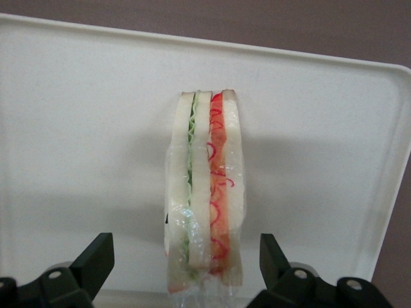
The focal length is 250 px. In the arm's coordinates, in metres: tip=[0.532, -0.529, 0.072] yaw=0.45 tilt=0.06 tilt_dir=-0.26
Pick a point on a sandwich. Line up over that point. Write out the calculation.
Sandwich: pixel (205, 213)
Going straight down, the gripper lands at: (188, 237)
Offset right in the picture: about 0.011 m
Offset up in the picture: about 0.023 m
Picture right, in the arm's axes = (cos(yaw), sin(yaw)) = (cos(0.45), sin(0.45)) = (0.900, 0.435)
Picture up, in the arm's axes = (-sin(yaw), cos(yaw)) = (-0.435, 0.900)
Move = offset right * picture right + offset up * picture up = 0.011 * (0.900, 0.435) + 0.023 * (-0.435, 0.900) = (0.000, 0.025) m
New position = tip + move = (0.532, -0.529) + (0.000, 0.025) = (0.532, -0.504) m
Distance to move = sqrt(0.000^2 + 0.025^2) = 0.025 m
Lined up before moving (within 0.02 m)? 0.025 >= 0.02, so no
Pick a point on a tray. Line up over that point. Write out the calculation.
Tray: pixel (78, 128)
Going straight down, the gripper lands at: (188, 237)
Offset right in the picture: about -0.094 m
Offset up in the picture: about 0.067 m
Picture right, in the arm's axes = (cos(yaw), sin(yaw)) = (cos(0.45), sin(0.45)) = (0.900, 0.435)
Picture up, in the arm's axes = (-sin(yaw), cos(yaw)) = (-0.435, 0.900)
Move = offset right * picture right + offset up * picture up = -0.094 * (0.900, 0.435) + 0.067 * (-0.435, 0.900) = (-0.114, 0.019) m
New position = tip + move = (0.532, -0.529) + (-0.114, 0.019) = (0.418, -0.510) m
Distance to move = sqrt((-0.114)^2 + 0.019^2) = 0.116 m
Lined up before moving (within 0.02 m)? 0.116 >= 0.02, so no
